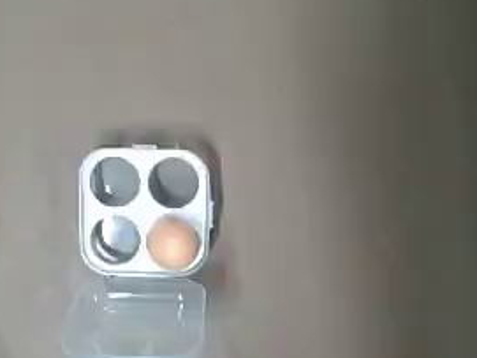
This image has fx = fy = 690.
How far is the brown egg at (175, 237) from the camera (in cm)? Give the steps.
True span ~ 4.0 cm
Opposite edges: (161, 267), (184, 221)
Apparent span = sqrt((184 - 161)**2 + (267 - 221)**2) = 51 px
Depth = focal length * true span / apparent span = 690 * 4.0 / 51 = 54.1 cm
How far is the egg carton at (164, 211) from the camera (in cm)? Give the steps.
True span ~ 10.7 cm
Opposite edges: (80, 208), (212, 213)
Apparent span = sqrt((212 - 80)**2 + (213 - 208)**2) = 132 px
Depth = focal length * true span / apparent span = 690 * 10.7 / 132 = 55.9 cm
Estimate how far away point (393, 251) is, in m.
0.570
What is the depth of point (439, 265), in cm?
57.0
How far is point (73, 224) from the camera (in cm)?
58.4
